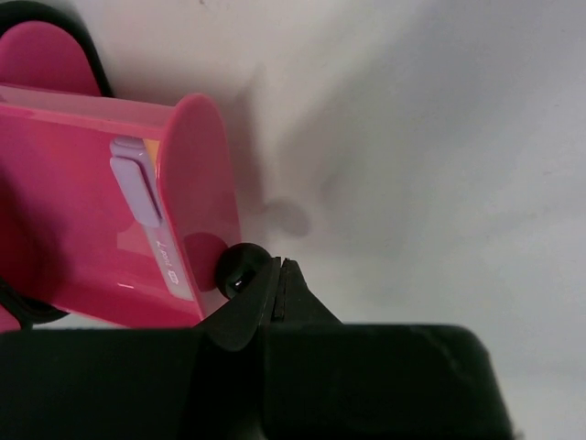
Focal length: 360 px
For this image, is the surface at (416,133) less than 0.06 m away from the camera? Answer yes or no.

no

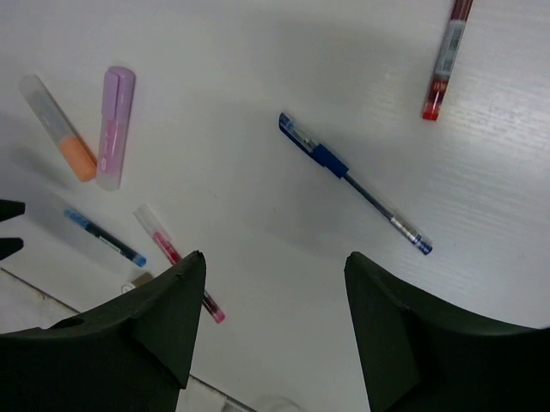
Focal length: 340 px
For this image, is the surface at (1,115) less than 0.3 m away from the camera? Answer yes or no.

no

